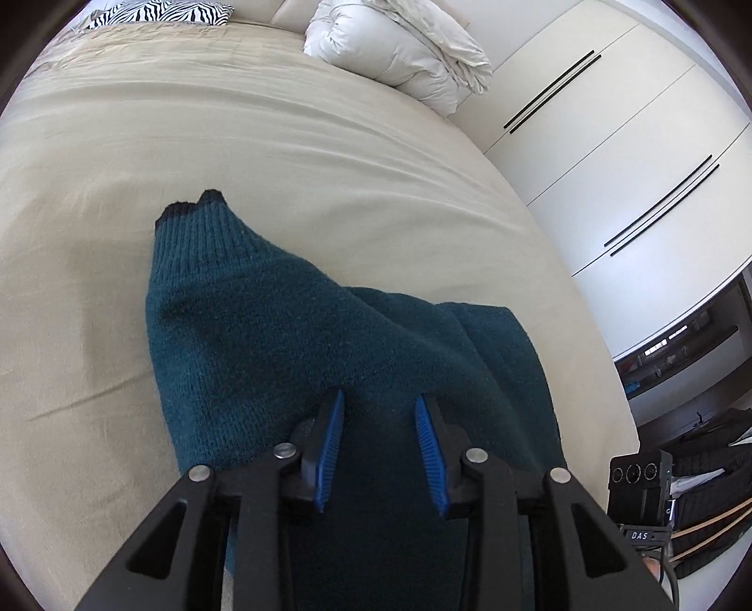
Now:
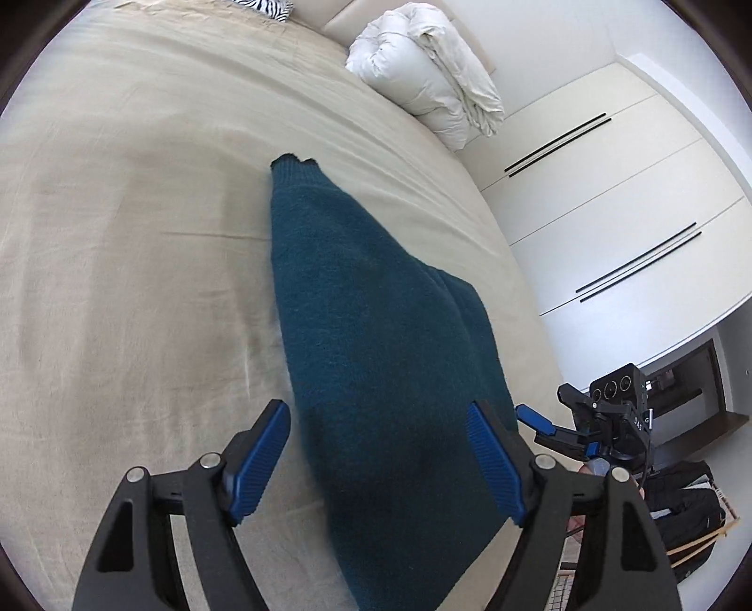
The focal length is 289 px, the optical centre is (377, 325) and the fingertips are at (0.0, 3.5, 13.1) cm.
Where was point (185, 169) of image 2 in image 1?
[32, 302]
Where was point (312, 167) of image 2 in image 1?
[212, 211]
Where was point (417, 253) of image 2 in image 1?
[422, 281]
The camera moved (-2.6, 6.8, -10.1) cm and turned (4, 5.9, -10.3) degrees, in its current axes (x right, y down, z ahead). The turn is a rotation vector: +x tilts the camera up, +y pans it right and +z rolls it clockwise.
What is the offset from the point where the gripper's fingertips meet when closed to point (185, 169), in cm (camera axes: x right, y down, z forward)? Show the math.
Same point in image 1: (32, 302)
Lens distortion: too large to triangulate
Estimated depth ≈ 13.9 cm
Right of the camera ≈ -12.8 cm
Down from the camera ≈ -10.4 cm
Offset = (right, down, depth) − fingertips = (-12.8, -10.4, 13.9) − (0.0, 3.5, 13.1) = (-12.8, -13.9, 0.8) cm
Would closing now pinch that exact spot? no
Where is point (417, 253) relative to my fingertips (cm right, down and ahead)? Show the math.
Same point in image 1: (422, 281)
Lens distortion: small
Corrected for the turn = (422, 281) rotated by (-4, -5.9, 10.3) degrees = (397, 308)
Disparity in y = 308 − 253 = 55 px
Pixels from centre = 308 − 325 = -17 px
Depth = (focal length × move down − pixels from centre × move ahead) ÷ disparity = (289 × 6.8 − (-17) × (-10.1)) ÷ 55 = (1965.2 − 171.7) ÷ 55 = 1793.5 ÷ 55 = 32.6 cm
Right of the camera ≈ 4.6 cm
Down from the camera ≈ -8.4 cm
Offset = (right, down, depth) − fingertips = (4.6, -8.4, 32.6) − (0.0, 3.5, 13.1) = (4.6, -11.9, 19.5) cm
Would closing now pinch that exact spot? no
